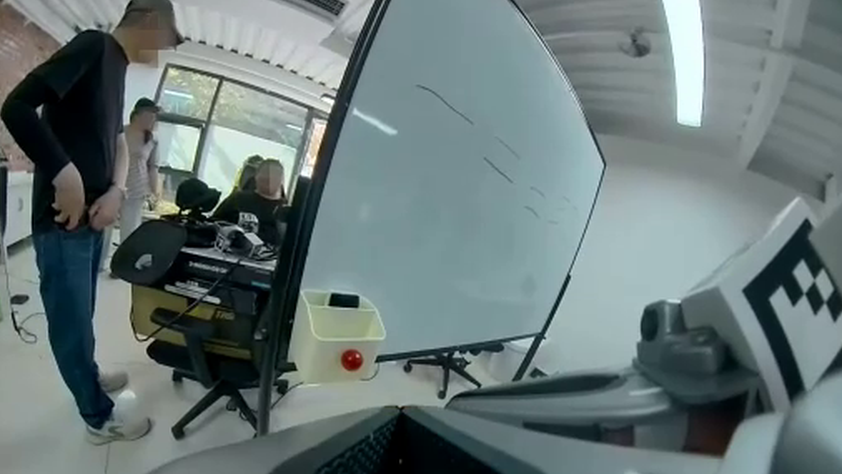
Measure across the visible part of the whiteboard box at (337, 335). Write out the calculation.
Real size ~ 11.1 cm
Endpoints: (337, 308), (337, 381)
Size in pixels = 381 - 308 = 73 px
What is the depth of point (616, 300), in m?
1.830
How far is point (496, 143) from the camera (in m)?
0.485
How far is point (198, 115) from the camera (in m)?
2.789
